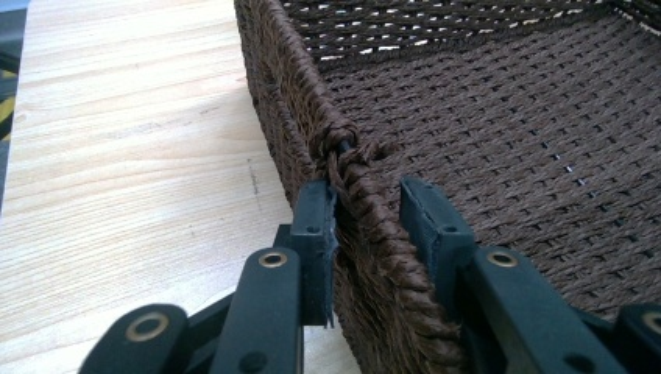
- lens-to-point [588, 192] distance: 8.5 inches
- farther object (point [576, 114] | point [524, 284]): point [576, 114]
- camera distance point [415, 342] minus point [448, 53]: -8.2 inches
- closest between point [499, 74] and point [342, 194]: point [342, 194]
